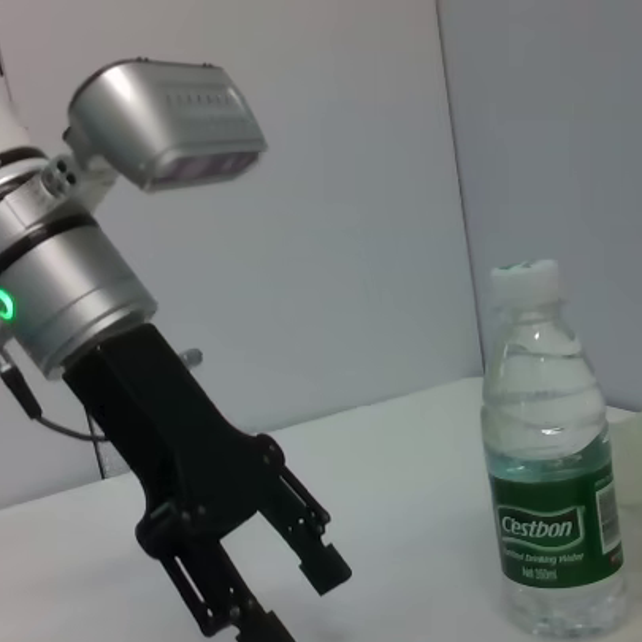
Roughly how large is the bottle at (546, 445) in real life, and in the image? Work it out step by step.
Physical size ≈ 17.8 cm
Edges: (524, 263), (571, 637)
Size in pixels = √((571 − 524)² + (637 − 263)²) = 377 px
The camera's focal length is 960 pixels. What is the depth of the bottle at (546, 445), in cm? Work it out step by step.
Depth = focal length × physical size ÷ size in pixels = 960 × 17.8 ÷ 377 = 45.3 cm
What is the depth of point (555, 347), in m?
0.433
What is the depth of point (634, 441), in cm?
58.1
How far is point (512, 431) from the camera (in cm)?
44.1
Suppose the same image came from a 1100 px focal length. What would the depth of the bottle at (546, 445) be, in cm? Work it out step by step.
Depth = focal length × physical size ÷ size in pixels = 1100 × 17.8 ÷ 377 = 51.9 cm
